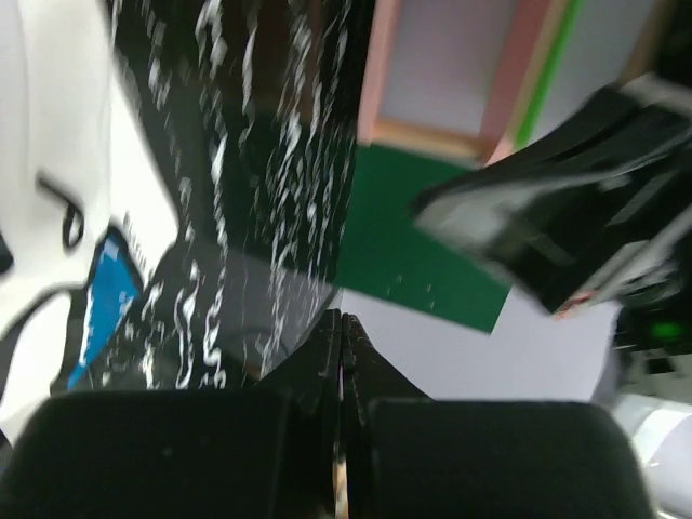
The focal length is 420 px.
The depth at the surface at (612, 150) is 17 cm.
The direct distance between the surface at (144, 88) and the surface at (270, 479) works out to 22 cm.
The segment joining the surface at (274, 20) and the surface at (146, 117) has a length of 14 cm.
